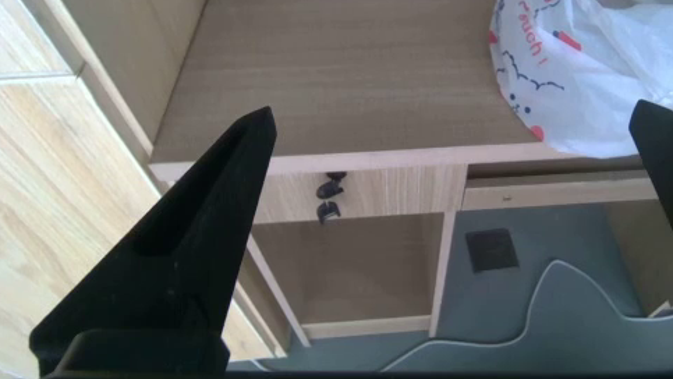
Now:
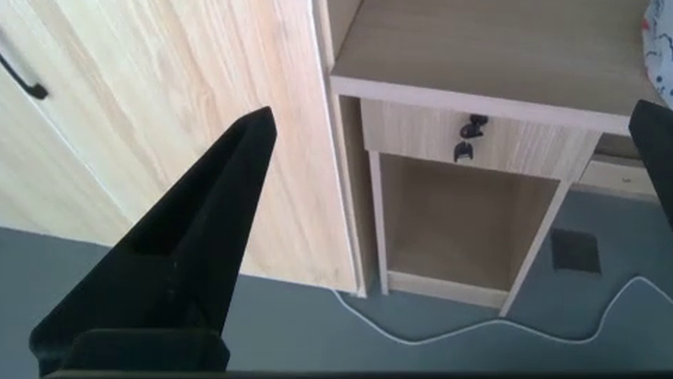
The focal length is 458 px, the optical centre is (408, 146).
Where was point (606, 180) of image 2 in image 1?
[487, 202]
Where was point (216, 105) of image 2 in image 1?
[20, 218]
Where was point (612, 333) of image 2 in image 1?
[539, 325]
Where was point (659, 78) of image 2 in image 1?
[512, 96]
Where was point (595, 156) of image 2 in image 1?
[470, 183]
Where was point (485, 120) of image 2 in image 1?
[343, 174]
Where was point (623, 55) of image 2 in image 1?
[475, 73]
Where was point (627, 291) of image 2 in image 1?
[546, 279]
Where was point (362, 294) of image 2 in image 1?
[282, 354]
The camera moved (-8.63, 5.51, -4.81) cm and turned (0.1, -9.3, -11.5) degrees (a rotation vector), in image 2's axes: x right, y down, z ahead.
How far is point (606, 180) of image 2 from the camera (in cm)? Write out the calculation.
Same point in image 1: (487, 202)
Lens distortion: small
Corrected for the turn = (487, 202) rotated by (-0.1, 9.3, 11.5) degrees = (552, 228)
Shift in x = 552 - 606 = -54 px
Pixels from centre = 552 - 408 = 144 px
Depth = (focal length × move right - pixels from centre × move ahead) / shift = (458 × (-8.63) - 144 × (-4.81)) / (-54) = (-3952.54 - (-692.64)) / (-54) = -3259.9 / (-54) = 60.4 cm
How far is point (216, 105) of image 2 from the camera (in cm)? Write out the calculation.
Same point in image 1: (20, 218)
Lens distortion: small
Corrected for the turn = (20, 218) rotated by (-0.1, 9.3, 11.5) degrees = (127, 148)
Shift in x = 127 - 216 = -89 px
Pixels from centre = 127 - 408 = -281 px
Depth = (focal length × move right - pixels from centre × move ahead) / shift = (458 × (-8.63) - (-281) × (-4.81)) / (-89) = (-3952.54 - 1351.61) / (-89) = -5304.15 / (-89) = 59.6 cm
